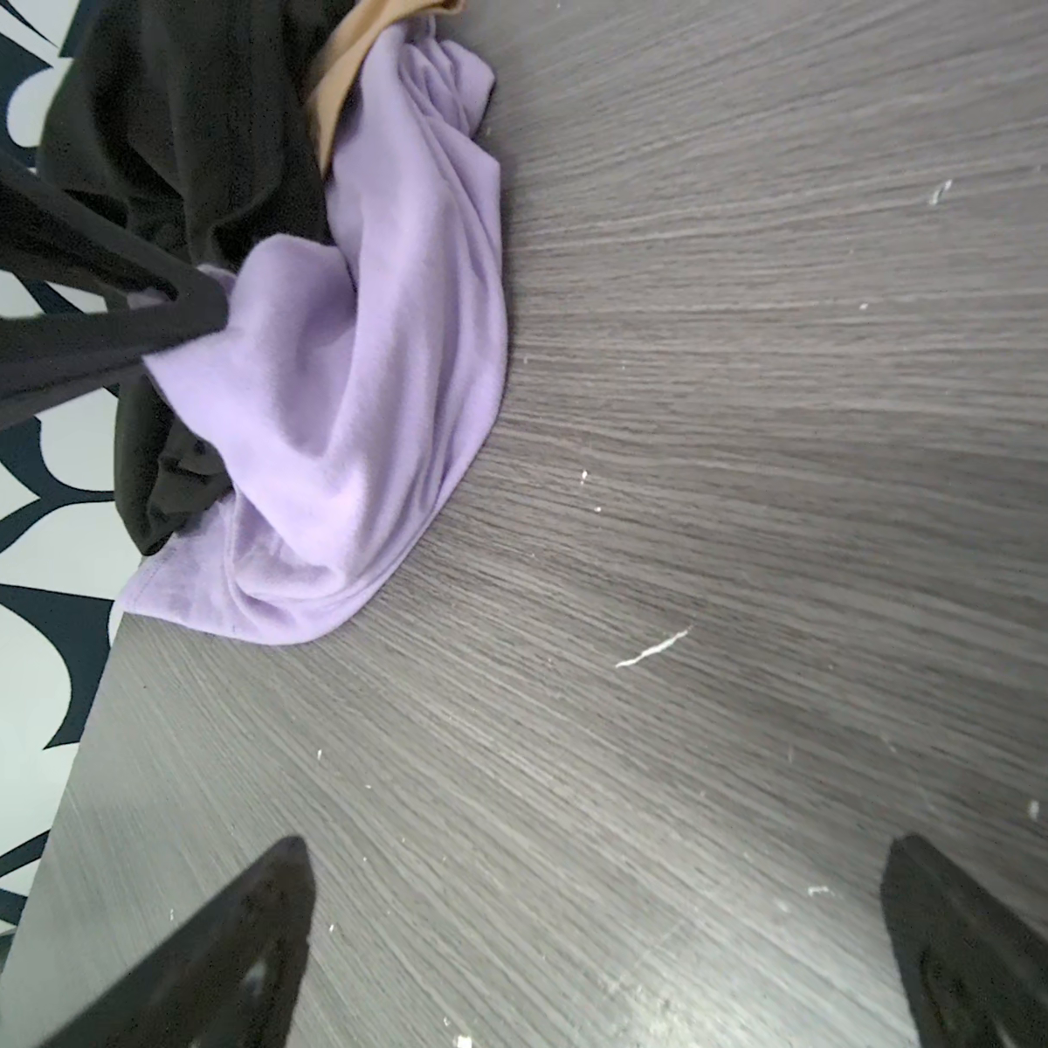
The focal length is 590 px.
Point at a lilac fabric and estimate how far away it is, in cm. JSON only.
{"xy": [393, 363], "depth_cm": 19.8}
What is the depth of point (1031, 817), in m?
0.10
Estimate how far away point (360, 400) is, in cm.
19.4
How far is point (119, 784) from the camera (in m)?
0.36
